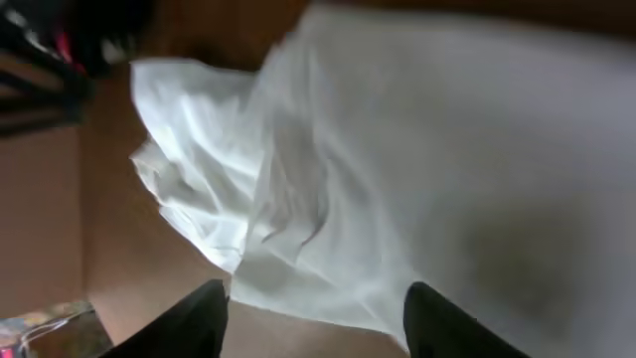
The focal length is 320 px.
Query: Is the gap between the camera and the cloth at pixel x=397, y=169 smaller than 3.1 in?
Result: no
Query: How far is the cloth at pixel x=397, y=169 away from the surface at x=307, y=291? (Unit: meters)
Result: Close to 0.096 m.
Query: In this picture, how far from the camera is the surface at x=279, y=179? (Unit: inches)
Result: Estimated at 8.1 in.
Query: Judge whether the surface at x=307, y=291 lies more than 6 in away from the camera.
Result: yes
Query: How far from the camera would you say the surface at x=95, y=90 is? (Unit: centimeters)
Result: It's about 50.6 cm away.
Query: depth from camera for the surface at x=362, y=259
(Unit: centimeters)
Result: 17.8 cm or so.
